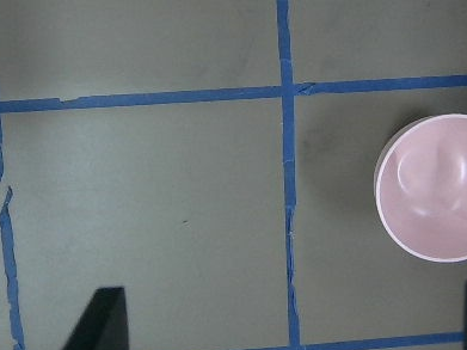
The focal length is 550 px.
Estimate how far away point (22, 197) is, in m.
0.465
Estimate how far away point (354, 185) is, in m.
0.484
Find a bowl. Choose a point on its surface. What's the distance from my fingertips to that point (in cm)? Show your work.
Where the fingertips would meet: at (292, 297), depth ~ 16.0 cm
Bowl: at (448, 179), depth ~ 47.8 cm
Forward = object depth - fingertip depth = 47.8 - 16.0 = 31.8 cm
Right of the fingertips ~ 15.9 cm
Down from the fingertips ~ 1.3 cm
Distance = sqrt(forward**2 + right**2 + down**2) = sqrt(31.8**2 + 15.9**2 + 1.3**2) = 35.6 cm
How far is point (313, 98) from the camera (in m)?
0.470
